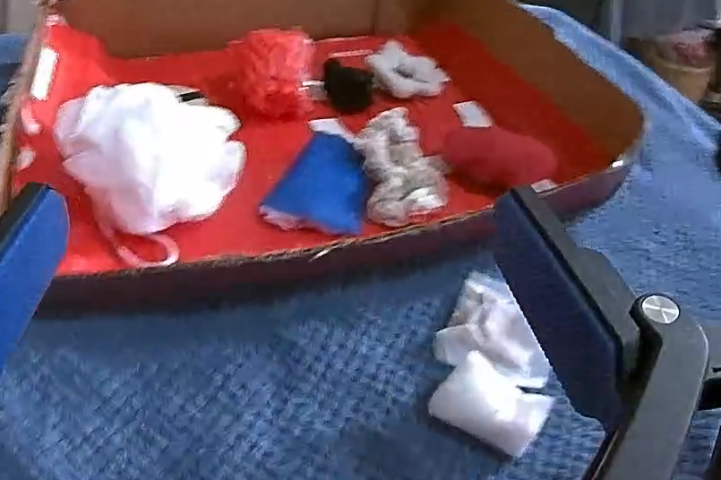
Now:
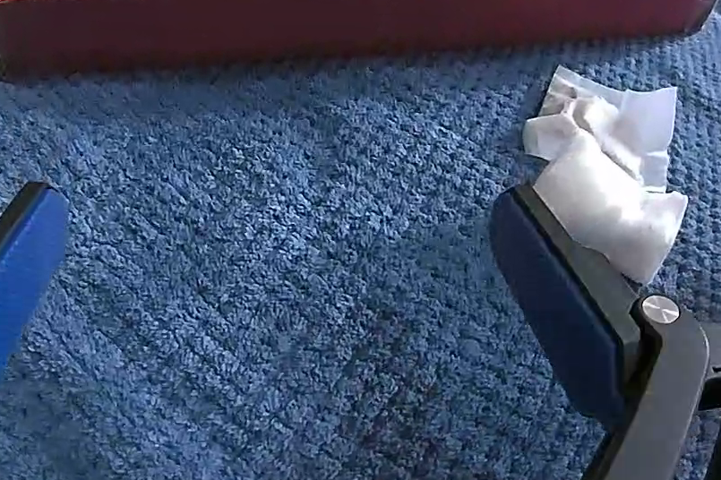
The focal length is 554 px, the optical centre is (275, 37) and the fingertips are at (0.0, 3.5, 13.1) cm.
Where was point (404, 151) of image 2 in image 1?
[340, 365]
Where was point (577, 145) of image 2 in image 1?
[468, 365]
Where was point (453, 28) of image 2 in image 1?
[383, 256]
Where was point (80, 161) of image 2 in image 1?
[104, 388]
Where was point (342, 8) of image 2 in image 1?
[292, 266]
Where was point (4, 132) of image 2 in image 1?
[43, 365]
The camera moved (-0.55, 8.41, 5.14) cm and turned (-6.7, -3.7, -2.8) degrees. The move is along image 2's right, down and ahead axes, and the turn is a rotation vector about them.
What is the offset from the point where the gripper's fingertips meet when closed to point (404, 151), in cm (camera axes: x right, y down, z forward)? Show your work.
Same point in image 1: (340, 365)
Lens distortion: too large to triangulate
Depth ~ 17.5 cm
Right of the camera ~ 4.2 cm
Down from the camera ~ 3.8 cm
Offset = (right, down, depth) - fingertips = (4.2, 3.8, 17.5) - (0.0, 3.5, 13.1) = (4.2, 0.3, 4.4) cm
Between the fingers? no
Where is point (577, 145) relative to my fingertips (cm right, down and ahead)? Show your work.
Same point in image 1: (468, 365)
Lens distortion: too large to triangulate
Depth ~ 15.1 cm
Right of the camera ~ 9.4 cm
Down from the camera ~ 3.4 cm
Offset = (right, down, depth) - fingertips = (9.4, 3.4, 15.1) - (0.0, 3.5, 13.1) = (9.4, -0.1, 2.0) cm
Between the fingers? no
